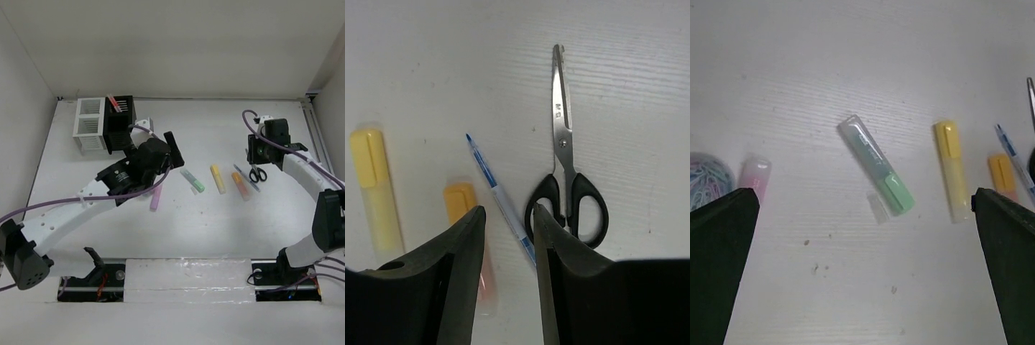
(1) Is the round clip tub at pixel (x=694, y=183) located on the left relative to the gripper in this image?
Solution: yes
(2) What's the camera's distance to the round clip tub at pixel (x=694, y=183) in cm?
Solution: 28.8 centimeters
